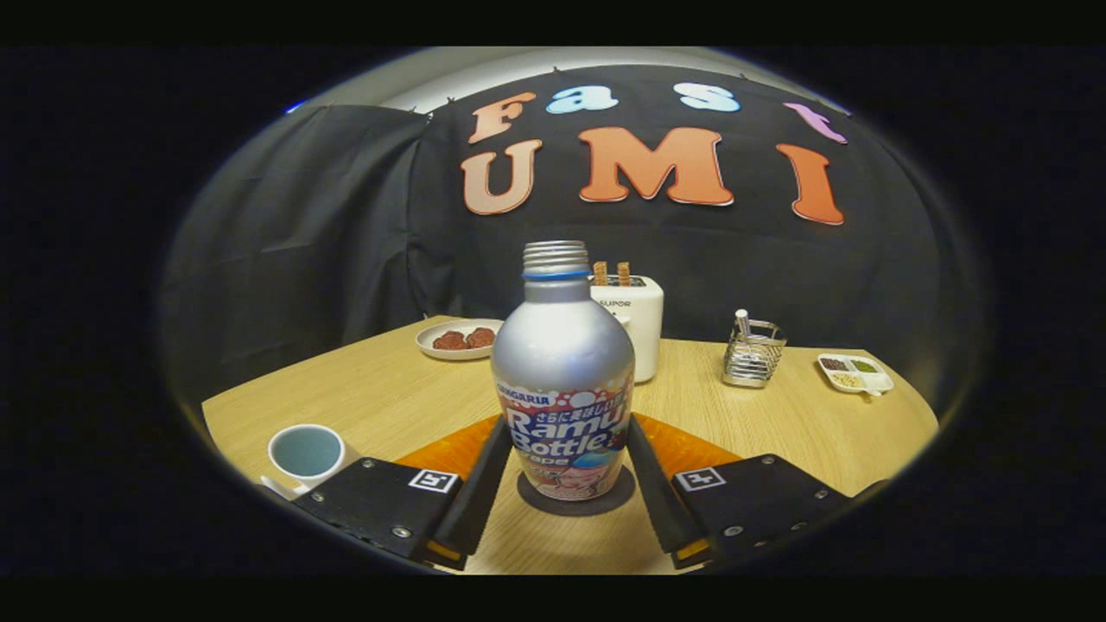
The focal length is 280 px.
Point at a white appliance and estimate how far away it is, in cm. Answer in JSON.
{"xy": [635, 320], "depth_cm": 36.6}
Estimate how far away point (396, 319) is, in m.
0.85
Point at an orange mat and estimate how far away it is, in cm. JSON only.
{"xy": [691, 448], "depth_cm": 10.2}
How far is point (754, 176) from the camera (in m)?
0.46
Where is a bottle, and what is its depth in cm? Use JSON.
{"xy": [563, 379], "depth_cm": 10.2}
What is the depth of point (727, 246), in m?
0.56
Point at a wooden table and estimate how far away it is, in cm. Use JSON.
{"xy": [760, 424], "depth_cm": 26.2}
